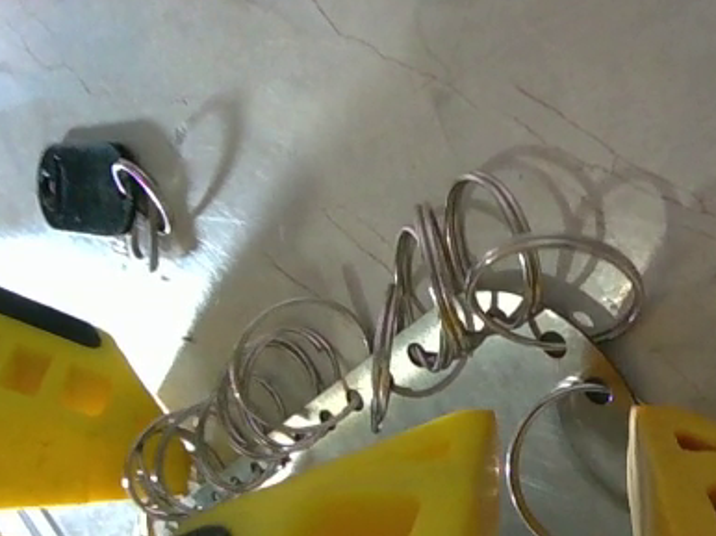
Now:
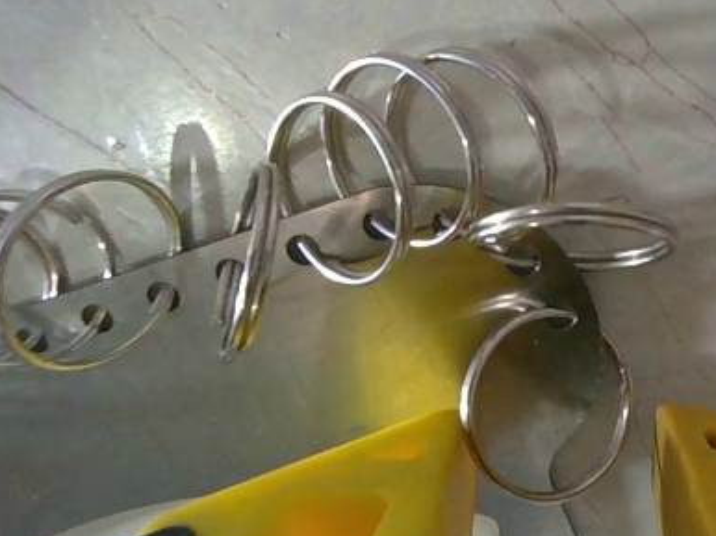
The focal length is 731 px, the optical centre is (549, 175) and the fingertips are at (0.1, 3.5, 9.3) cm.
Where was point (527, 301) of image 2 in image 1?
[572, 382]
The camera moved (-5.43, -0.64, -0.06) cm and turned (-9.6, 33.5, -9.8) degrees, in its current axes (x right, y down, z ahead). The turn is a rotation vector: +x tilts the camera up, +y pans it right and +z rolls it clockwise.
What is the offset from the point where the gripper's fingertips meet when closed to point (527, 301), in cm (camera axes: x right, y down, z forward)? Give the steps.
Match in image 1: (572, 382)
Lens distortion: small
Corrected for the turn = (572, 382) rotated by (9.6, -33.5, 9.8) degrees = (73, 237)
Parallax in x = 73 - 527 = -454 px
Pixels from centre = 73 - 549 = -476 px
Depth = (focal length * move right - pixels from centre * move ahead) / parallax = (731 * (-5.43) - (-476) * (-0.06)) / (-454) = (-3969.33 - 28.56) / (-454) = -3997.89 / (-454) = 8.8 cm
Right of the camera = (x - centre x) * depth / focal length = (527 - 549) * 8.8 / 731 = -0.3 cm
Down from the camera = (y - centre y) * depth / focal length = (301 - 175) * 8.8 / 731 = 1.5 cm
Offset = (right, down, depth) - fingertips = (-0.3, 1.5, 8.8) - (0.1, 3.5, 9.3) = (-0.4, -2.0, -0.5) cm
If I closed now, would that point be between the fingertips? no
